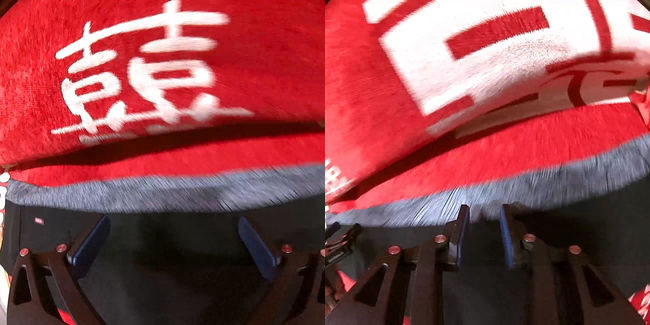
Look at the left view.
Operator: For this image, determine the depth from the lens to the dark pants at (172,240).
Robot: 11.7 centimetres
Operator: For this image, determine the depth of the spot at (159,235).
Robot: 12.1 centimetres
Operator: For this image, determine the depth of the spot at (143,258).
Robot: 11.5 centimetres
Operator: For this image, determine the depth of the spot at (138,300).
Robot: 9.8 centimetres
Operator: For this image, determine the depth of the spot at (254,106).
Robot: 7.8 centimetres
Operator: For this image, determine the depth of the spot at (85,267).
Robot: 6.9 centimetres
